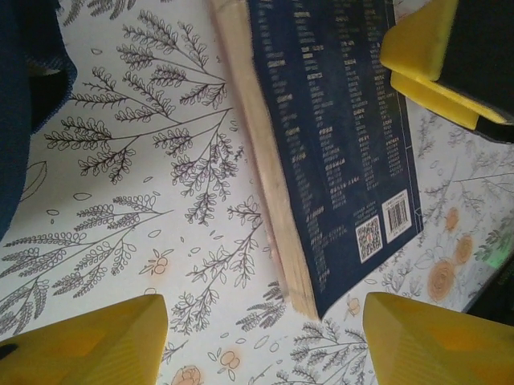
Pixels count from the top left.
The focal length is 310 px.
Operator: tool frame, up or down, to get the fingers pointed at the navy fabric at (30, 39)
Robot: up
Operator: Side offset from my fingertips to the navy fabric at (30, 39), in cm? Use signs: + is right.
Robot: -7.9
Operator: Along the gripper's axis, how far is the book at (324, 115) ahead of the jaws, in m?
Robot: 0.106
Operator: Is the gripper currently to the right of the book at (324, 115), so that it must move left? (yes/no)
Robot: no
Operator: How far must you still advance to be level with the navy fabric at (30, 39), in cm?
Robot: 4.7
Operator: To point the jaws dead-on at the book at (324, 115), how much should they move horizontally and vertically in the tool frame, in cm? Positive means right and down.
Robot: 3.3, -3.5
